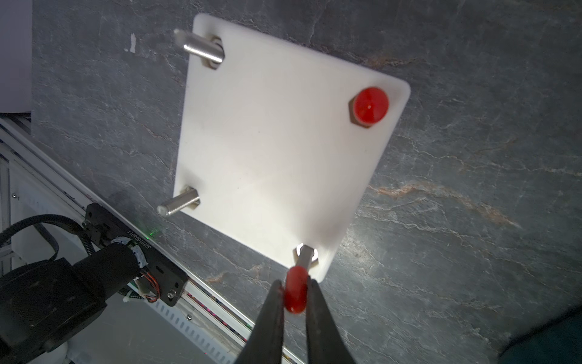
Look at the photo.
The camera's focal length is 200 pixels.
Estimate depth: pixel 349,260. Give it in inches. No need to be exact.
Depth: 9 in.

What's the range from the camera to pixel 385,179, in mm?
The camera is 199 mm from pixel 385,179.

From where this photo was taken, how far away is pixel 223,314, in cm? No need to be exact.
32 cm or so.

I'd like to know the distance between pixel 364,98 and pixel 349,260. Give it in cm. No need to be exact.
Best guess: 20 cm.

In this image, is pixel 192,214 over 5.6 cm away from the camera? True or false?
True

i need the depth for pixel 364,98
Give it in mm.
70 mm from the camera.

